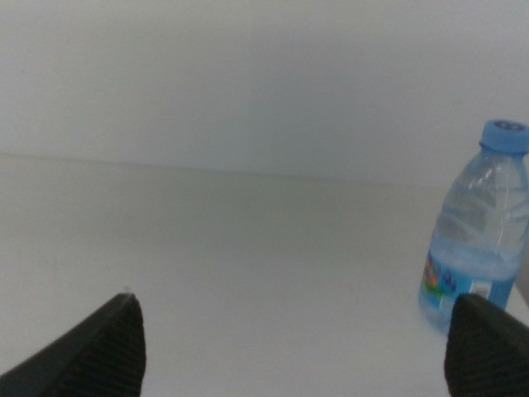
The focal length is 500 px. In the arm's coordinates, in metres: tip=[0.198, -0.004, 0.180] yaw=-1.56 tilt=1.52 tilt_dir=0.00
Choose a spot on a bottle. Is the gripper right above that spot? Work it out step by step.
Bottle: pixel (479, 235)
Where the gripper would land: below the image
Error right in the image ≈ 0.148 m
Error up in the image ≈ 0.222 m
Image right, in the arm's axes = (cos(yaw), sin(yaw)) = (cos(-1.56), sin(-1.56)) = (0.011, -1.000)
Image up, in the arm's axes = (-sin(yaw), cos(yaw)) = (1.000, 0.011)
Move = error right · image right + error up · image up = 0.148 · (0.011, -1.000) + 0.222 · (1.000, 0.011) = (0.224, -0.146) m
Goal = tip + move = (0.198, -0.004) + (0.224, -0.146) = (0.422, -0.150) m
Distance to move = √(0.224² + (-0.146)²) = 0.267 m
Lined up (within 0.02 m)? 0.267 ≥ 0.02, so no
